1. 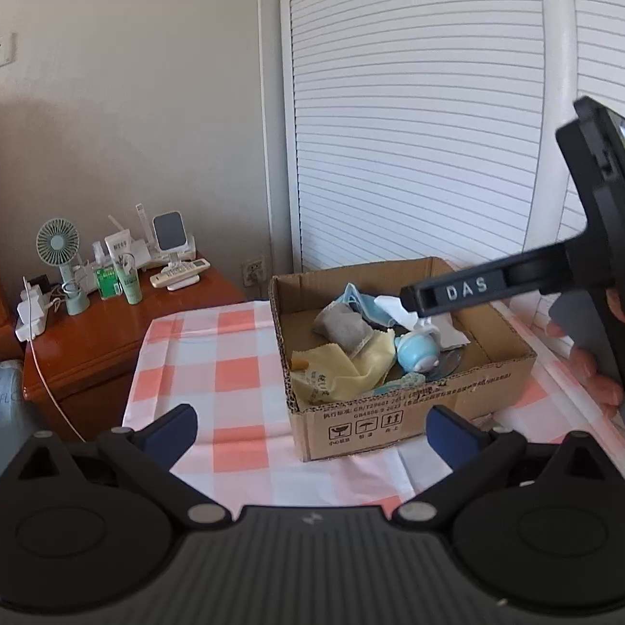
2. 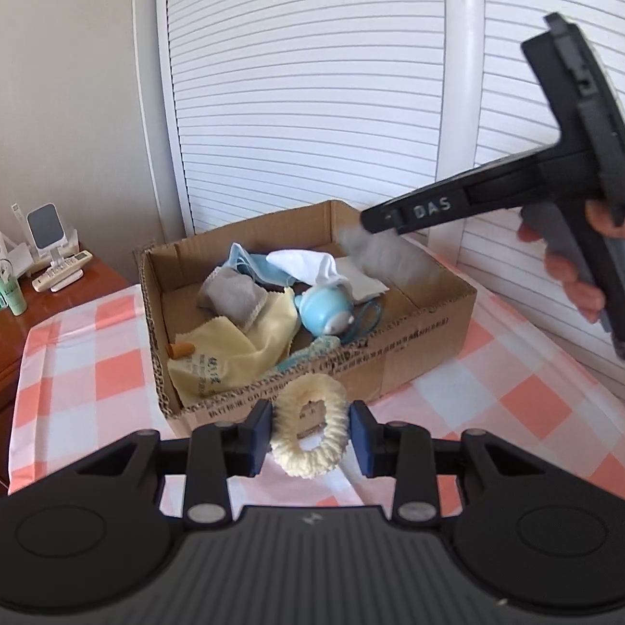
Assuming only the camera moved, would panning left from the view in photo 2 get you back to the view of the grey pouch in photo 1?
yes
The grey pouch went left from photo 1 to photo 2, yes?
yes
